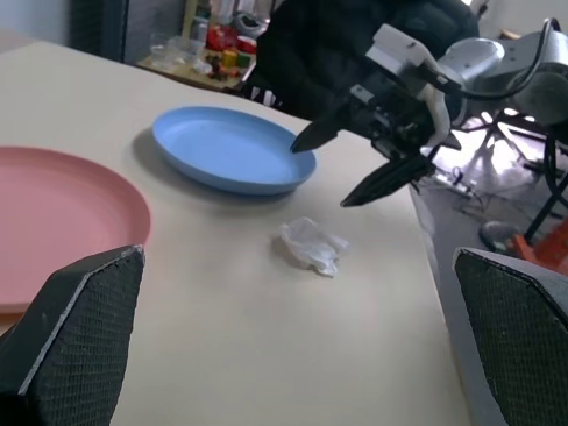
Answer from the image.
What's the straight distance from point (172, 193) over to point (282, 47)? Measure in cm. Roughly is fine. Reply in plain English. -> The 3D distance between point (172, 193) and point (282, 47) comes to 81 cm.
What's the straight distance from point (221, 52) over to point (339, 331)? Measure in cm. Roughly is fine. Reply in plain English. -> The 3D distance between point (221, 52) and point (339, 331) comes to 140 cm.
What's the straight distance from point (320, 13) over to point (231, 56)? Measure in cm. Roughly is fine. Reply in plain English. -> The 3D distance between point (320, 13) and point (231, 56) comes to 45 cm.
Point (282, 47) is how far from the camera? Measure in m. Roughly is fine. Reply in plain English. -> The distance from the camera to point (282, 47) is 1.14 m.
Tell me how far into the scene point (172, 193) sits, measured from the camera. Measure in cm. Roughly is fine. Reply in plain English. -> From the viewpoint of this photo, point (172, 193) is 44 cm away.
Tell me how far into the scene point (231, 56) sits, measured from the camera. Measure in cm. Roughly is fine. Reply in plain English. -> Point (231, 56) is at a depth of 144 cm.
